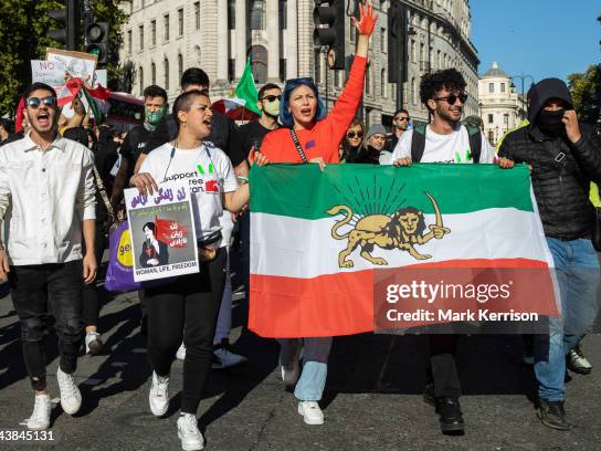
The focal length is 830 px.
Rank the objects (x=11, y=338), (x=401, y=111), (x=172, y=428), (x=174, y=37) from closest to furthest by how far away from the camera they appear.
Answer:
(x=172, y=428), (x=11, y=338), (x=401, y=111), (x=174, y=37)

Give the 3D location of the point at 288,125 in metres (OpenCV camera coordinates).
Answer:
(-0.07, -0.64, 5.26)

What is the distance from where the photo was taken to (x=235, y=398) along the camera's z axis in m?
5.36

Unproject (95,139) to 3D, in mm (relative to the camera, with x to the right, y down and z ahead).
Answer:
(-2185, -913, 8838)

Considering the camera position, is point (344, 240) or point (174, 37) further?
point (174, 37)

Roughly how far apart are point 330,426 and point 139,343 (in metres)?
2.91

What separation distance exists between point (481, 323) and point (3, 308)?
6.09 m

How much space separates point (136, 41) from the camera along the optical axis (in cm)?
7448

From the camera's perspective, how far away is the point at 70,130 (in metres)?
7.80

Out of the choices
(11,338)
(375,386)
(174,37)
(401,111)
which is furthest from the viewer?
(174,37)

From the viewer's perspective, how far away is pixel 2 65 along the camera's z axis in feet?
122

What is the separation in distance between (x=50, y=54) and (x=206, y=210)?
24.3ft

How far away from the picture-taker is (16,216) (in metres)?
4.79

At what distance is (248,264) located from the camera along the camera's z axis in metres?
6.04

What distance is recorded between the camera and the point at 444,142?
4.98m

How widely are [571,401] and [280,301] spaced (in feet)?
6.49

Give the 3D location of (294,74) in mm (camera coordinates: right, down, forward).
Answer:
(-447, -11136, 60982)

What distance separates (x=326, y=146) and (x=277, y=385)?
1.71m

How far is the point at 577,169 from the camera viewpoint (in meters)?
4.79

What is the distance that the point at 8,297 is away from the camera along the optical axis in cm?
980

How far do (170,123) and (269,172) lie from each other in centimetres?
97

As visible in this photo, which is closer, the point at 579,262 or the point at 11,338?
the point at 579,262

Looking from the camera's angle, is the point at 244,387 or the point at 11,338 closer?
the point at 244,387
